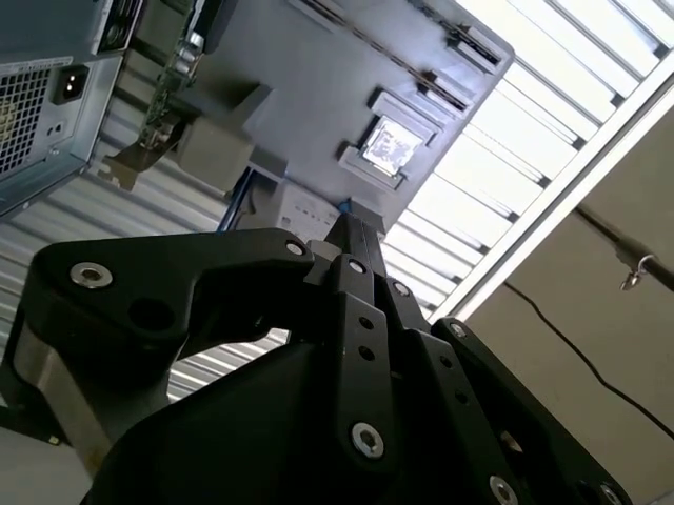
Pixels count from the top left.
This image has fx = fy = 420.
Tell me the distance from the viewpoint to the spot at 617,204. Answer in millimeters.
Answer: 711
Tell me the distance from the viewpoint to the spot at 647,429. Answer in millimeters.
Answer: 1665
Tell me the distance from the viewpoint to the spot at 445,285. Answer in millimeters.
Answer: 410
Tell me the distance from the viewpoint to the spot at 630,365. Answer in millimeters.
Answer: 1261
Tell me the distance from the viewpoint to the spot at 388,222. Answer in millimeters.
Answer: 366
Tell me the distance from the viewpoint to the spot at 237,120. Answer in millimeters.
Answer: 212
